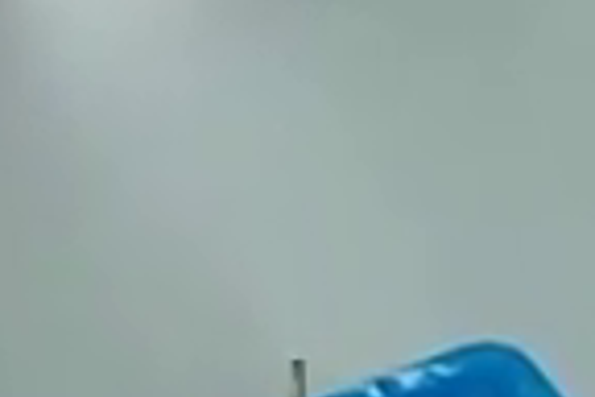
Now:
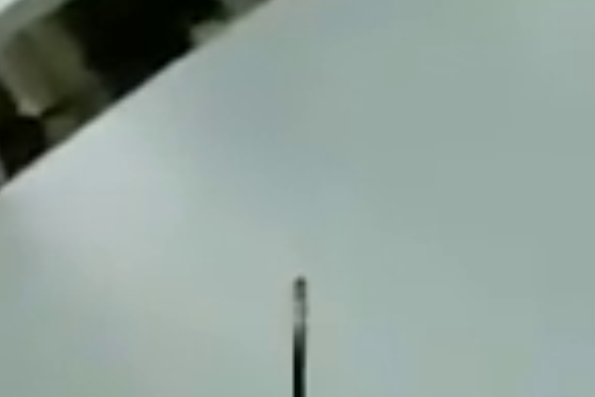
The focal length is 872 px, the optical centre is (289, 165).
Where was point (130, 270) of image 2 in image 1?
[104, 63]
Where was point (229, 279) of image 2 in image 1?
[200, 100]
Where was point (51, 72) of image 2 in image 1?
out of view
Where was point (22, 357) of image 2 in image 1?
out of view
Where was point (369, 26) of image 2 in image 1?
out of view
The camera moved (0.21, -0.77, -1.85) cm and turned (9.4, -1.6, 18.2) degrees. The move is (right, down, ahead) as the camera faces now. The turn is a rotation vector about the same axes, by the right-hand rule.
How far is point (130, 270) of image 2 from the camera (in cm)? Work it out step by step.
Same point in image 1: (104, 63)
Lens distortion: small
Without the rotation = (104, 63) rotated by (-9.4, 1.6, -18.2) degrees = (129, 263)
Shift in y = 263 - 270 = -7 px, too small to triangulate
Depth ≈ 45.5 cm
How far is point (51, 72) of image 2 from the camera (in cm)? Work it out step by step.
Same point in image 1: out of view, so can't triangulate
Depth ≈ 290.7 cm
